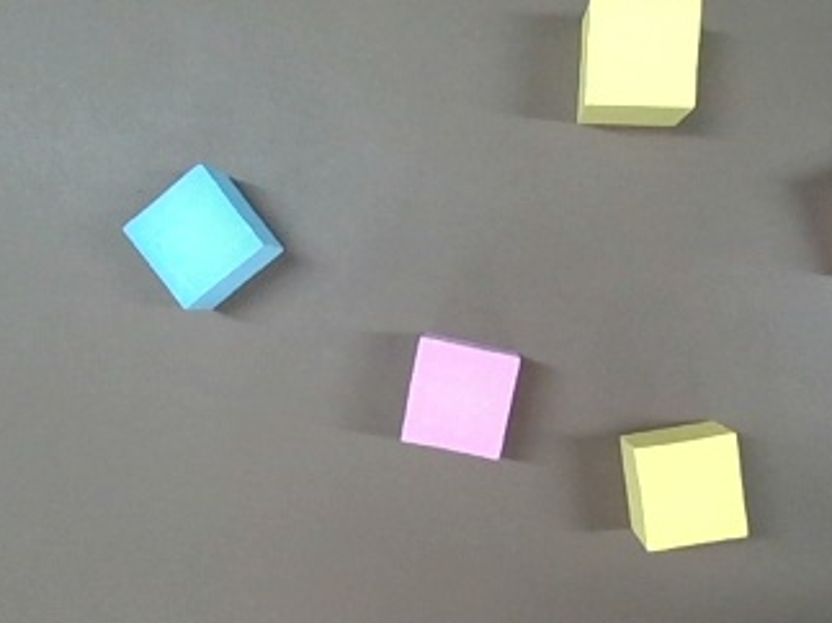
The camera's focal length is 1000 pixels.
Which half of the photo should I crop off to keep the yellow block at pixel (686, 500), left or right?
Left.

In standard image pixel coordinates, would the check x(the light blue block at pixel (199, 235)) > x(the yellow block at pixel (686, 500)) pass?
No.

